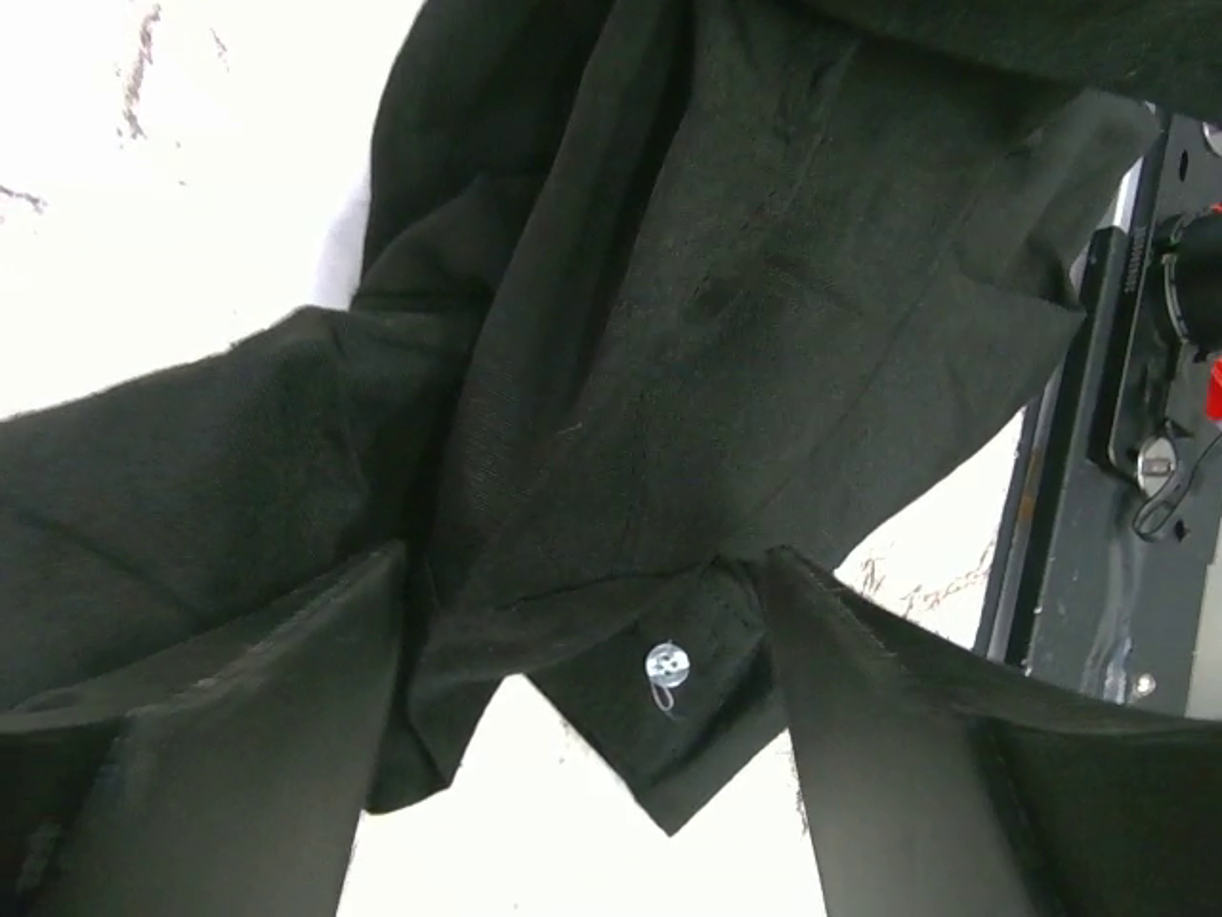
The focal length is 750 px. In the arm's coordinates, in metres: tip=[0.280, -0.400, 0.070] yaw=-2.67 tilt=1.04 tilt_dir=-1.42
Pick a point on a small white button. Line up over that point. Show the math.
Small white button: pixel (663, 665)
Going straight down, the gripper lands at: (501, 554)
Offset right in the image ≈ 0.044 m
Offset up in the image ≈ -0.030 m
Image right, in the arm's axes = (cos(yaw), sin(yaw)) = (cos(-2.67), sin(-2.67)) = (-0.891, -0.454)
Image up, in the arm's axes = (-sin(yaw), cos(yaw)) = (0.454, -0.891)
Move = offset right × image right + offset up × image up = 0.044 × (-0.891, -0.454) + (-0.030) × (0.454, -0.891) = (-0.053, 0.007) m
Goal = tip + move = (0.280, -0.400) + (-0.053, 0.007) = (0.227, -0.393) m
Distance to move = √((-0.053)² + 0.007²) = 0.053 m
Already lined up (within 0.02 m)? 0.053 ≥ 0.02, so no
